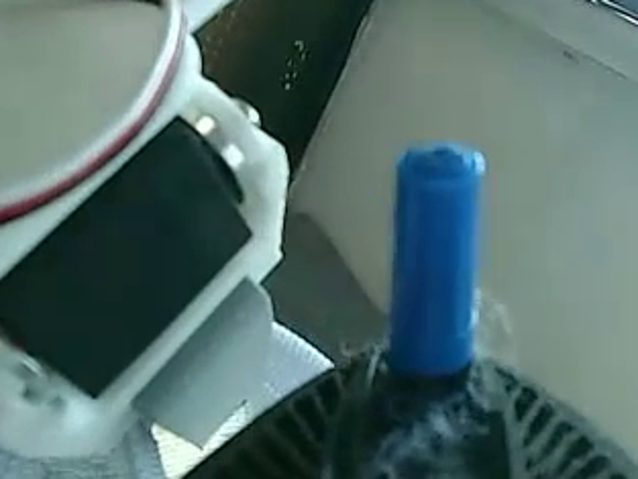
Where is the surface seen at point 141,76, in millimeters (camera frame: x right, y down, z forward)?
(-22, -20, 118)

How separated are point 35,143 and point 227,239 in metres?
0.029

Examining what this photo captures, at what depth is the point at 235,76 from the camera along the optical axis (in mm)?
763

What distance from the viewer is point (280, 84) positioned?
780 mm

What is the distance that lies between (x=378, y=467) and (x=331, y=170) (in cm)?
66.4

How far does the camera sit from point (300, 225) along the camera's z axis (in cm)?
77.7

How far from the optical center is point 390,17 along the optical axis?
2.416 feet

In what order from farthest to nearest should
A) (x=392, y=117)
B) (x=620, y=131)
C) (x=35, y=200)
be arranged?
(x=392, y=117), (x=620, y=131), (x=35, y=200)

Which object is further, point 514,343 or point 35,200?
point 514,343

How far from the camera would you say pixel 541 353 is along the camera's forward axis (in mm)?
572

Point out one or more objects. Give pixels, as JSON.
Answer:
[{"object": "pen", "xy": [437, 257]}]

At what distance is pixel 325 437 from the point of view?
0.364 feet

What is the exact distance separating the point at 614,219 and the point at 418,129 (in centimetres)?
19.8

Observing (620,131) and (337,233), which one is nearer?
(620,131)

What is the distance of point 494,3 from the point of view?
636 millimetres

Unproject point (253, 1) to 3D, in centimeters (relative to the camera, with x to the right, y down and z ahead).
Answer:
(-5.1, -19.1, 74.6)

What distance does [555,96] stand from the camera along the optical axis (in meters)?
0.588
